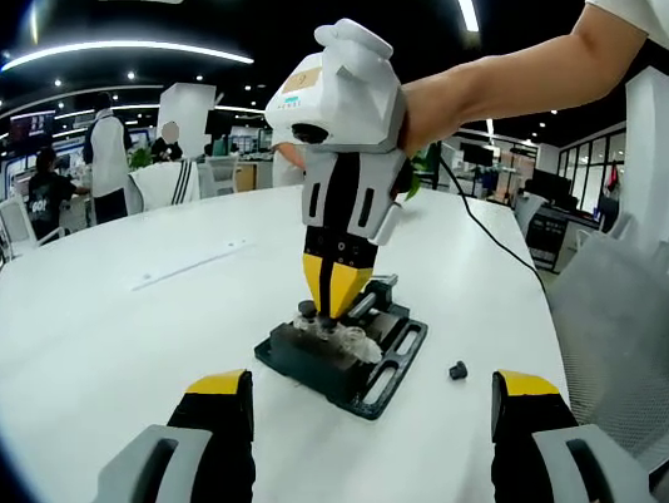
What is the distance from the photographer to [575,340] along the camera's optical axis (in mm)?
232

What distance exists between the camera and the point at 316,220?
20.8 centimetres

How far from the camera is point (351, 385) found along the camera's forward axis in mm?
193

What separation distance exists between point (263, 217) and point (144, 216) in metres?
0.508

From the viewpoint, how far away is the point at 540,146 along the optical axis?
453.6cm

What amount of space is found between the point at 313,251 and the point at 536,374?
286mm

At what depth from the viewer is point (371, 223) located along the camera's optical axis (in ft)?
0.577

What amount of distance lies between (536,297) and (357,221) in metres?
0.440

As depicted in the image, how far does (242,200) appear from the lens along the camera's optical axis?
1.104 meters

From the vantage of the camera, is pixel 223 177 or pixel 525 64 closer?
pixel 525 64

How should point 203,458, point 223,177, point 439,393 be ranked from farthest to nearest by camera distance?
1. point 223,177
2. point 439,393
3. point 203,458

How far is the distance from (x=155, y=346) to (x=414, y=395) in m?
0.286

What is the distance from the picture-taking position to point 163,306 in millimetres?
320

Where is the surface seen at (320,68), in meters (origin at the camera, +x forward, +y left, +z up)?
(0.123, 0.011, 0.102)

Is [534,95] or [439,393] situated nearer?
[534,95]

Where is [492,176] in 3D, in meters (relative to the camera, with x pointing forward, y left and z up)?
(3.437, -2.395, 1.198)

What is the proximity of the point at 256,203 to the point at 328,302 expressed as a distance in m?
0.899

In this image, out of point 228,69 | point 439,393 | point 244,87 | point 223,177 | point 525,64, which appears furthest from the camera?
point 244,87

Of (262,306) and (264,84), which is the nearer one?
(262,306)

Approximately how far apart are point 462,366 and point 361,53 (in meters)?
0.274

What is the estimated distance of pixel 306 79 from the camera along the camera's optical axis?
0.418 ft

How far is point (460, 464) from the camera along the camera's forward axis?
13.6cm

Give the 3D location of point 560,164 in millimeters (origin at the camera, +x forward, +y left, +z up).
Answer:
(4306, -5218, 2162)
